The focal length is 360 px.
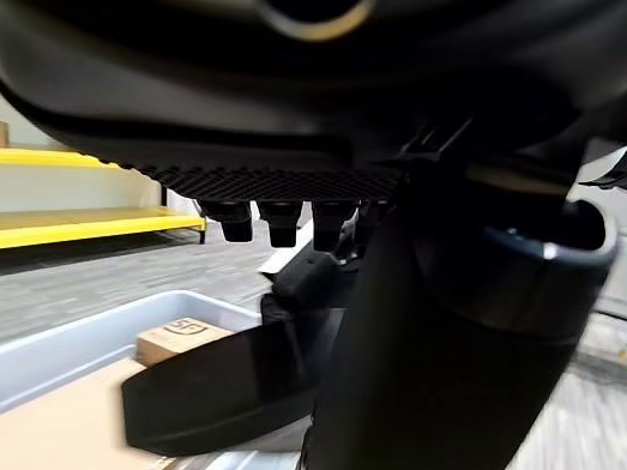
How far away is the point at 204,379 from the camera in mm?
167

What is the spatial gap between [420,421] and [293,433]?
12.6 centimetres

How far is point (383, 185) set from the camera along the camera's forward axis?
0.249 ft

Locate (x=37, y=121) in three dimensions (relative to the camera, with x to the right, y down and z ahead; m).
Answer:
(-0.047, -0.019, 0.064)

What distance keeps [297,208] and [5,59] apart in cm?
8.8

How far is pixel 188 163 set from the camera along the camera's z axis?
0.240 feet

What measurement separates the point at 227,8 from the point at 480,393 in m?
0.066

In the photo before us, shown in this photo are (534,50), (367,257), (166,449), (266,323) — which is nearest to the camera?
(534,50)

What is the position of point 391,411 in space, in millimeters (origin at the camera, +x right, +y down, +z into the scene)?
(14, 31, 62)

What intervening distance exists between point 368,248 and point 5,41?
0.062m

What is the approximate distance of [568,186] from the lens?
2.32 inches

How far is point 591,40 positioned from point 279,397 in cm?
15.5

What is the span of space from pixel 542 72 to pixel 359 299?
0.146 ft

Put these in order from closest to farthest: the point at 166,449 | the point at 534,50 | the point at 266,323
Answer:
the point at 534,50
the point at 166,449
the point at 266,323

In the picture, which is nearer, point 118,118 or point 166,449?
point 118,118

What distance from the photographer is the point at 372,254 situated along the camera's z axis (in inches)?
2.64

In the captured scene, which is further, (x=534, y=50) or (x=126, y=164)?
(x=126, y=164)

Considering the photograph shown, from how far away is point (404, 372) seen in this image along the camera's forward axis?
0.193ft

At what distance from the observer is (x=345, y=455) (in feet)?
0.231

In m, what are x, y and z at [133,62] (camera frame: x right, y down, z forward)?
(-0.026, -0.024, 0.054)

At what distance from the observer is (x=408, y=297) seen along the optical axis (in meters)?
0.058

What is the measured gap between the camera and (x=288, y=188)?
8.4 cm

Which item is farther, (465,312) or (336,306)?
(336,306)
